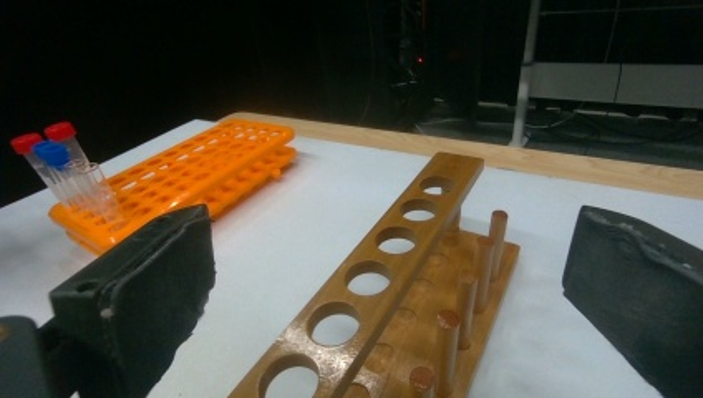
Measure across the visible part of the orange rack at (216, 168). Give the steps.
Physical size ≈ 24.3 cm
Edge pixels: (75, 241), (292, 133)
Size in the image = √((292 − 75)² + (241 − 133)²) = 242 px
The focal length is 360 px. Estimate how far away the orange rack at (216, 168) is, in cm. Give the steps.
Distance from the camera = focal length × physical size ÷ size in the image = 360 × 24.3 ÷ 242 = 36.1 cm
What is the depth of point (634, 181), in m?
0.381
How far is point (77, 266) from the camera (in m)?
0.347
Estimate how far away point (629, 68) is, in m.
1.318
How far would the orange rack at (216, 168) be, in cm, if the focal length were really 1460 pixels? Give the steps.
Distance from the camera = focal length × physical size ÷ size in the image = 1460 × 24.3 ÷ 242 = 146.6 cm
